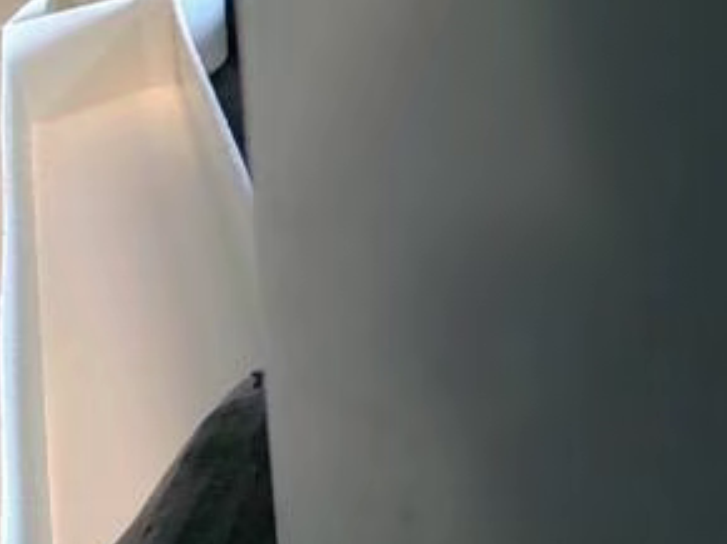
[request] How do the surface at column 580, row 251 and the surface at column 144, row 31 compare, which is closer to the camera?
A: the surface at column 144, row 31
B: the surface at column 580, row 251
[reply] B
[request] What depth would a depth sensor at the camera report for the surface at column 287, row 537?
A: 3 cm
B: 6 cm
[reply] B
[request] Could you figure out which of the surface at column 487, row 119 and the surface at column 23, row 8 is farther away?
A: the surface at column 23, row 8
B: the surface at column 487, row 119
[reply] A
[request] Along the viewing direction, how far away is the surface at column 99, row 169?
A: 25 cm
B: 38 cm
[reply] A
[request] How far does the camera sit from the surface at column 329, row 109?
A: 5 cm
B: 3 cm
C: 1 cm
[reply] A
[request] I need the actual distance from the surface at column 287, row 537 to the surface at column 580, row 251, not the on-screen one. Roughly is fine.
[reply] 3 cm
